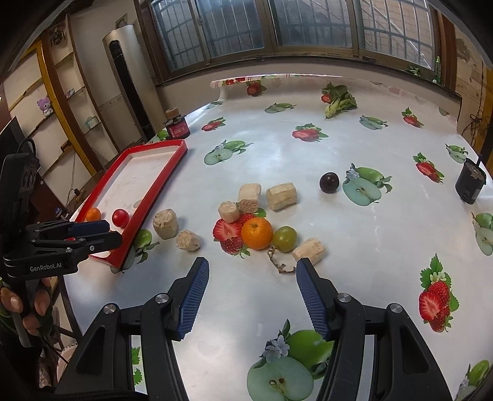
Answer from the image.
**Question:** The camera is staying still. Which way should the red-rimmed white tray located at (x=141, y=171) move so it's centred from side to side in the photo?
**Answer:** Right.

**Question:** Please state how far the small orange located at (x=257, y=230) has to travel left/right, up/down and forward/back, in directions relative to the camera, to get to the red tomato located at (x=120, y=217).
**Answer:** Left by 221 millimeters, up by 9 millimeters and forward by 64 millimeters.

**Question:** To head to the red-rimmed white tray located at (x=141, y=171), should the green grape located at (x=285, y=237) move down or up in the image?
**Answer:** Up.

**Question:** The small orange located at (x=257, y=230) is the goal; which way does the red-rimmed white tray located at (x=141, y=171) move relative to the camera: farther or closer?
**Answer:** Closer.

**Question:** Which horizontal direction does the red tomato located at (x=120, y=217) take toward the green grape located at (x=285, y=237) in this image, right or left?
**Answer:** Right.

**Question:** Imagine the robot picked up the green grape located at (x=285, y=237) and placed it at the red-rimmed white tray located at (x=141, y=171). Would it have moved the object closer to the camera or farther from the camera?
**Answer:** Farther.

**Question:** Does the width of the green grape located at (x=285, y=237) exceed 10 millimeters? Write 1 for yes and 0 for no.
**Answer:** 1

